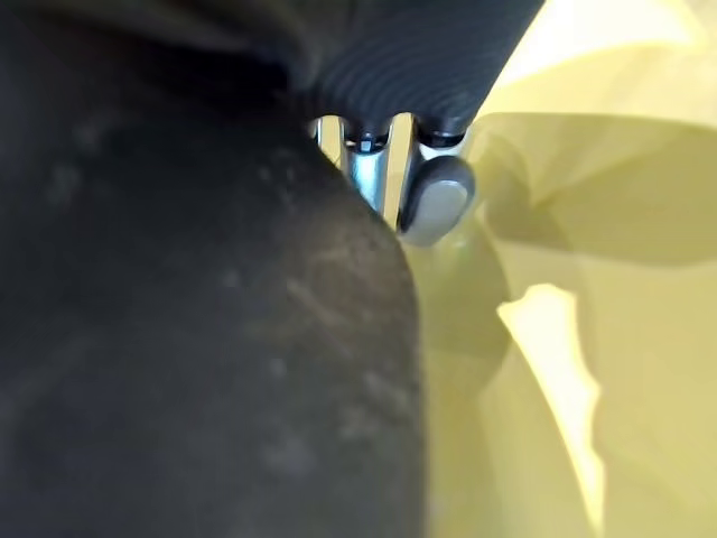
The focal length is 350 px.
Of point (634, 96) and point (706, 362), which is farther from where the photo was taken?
point (634, 96)

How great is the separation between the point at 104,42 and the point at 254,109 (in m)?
0.023

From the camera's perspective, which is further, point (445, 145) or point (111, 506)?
point (445, 145)

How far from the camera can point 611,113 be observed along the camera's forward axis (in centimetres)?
14.1

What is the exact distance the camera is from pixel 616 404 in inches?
4.30

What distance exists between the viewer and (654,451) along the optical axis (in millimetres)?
94

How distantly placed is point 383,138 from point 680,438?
110 millimetres

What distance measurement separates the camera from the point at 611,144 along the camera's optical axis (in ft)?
0.490

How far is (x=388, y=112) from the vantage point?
8.7cm

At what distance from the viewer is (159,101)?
1.52 inches

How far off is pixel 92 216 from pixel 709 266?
150mm

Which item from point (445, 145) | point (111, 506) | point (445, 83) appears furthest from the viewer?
point (445, 145)

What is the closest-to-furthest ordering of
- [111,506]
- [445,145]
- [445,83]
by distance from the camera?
[111,506]
[445,83]
[445,145]

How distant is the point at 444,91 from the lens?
8.1 centimetres

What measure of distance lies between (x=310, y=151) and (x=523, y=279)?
105 mm

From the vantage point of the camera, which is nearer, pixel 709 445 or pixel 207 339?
pixel 207 339

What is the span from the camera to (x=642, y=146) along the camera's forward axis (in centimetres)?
13.8

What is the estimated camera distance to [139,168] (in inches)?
1.41

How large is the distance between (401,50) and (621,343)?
0.115 m

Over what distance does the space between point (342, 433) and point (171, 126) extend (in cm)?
3.8

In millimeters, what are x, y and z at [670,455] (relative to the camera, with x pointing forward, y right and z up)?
(88, 83, -43)

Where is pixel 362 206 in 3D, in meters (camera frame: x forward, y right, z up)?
(0.063, 0.004, 0.014)

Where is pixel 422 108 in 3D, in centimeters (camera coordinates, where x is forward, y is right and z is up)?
(8.7, 2.0, 4.4)
